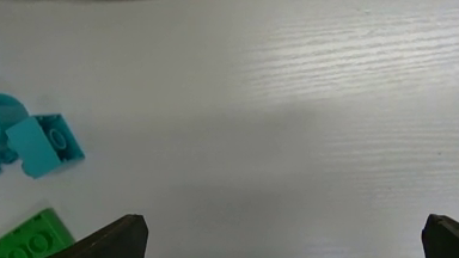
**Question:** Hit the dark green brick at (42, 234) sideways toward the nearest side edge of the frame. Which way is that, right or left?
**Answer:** left

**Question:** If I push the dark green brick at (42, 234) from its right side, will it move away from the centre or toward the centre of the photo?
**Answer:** away from the centre

